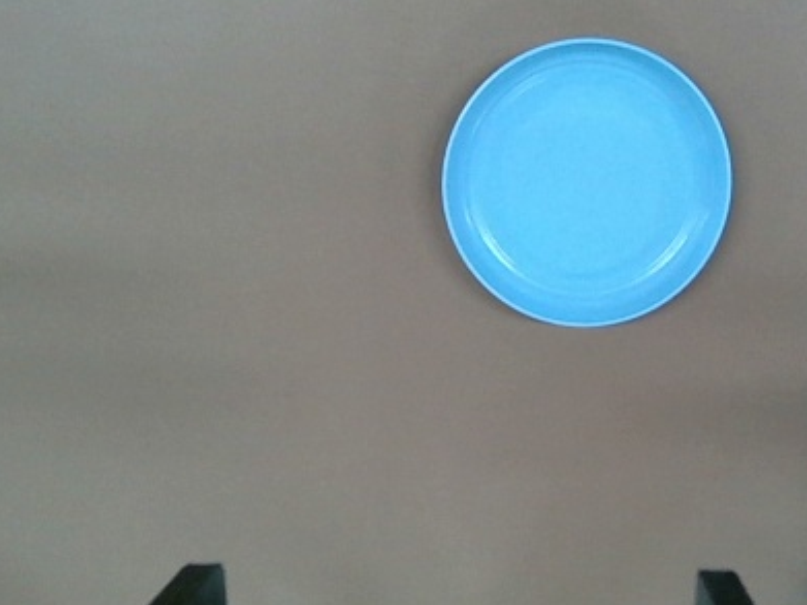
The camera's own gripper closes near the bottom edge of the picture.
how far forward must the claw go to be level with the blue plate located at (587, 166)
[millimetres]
406 millimetres
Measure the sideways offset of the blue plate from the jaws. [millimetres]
right by 60 millimetres
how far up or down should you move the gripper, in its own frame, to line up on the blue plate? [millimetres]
up by 105 millimetres
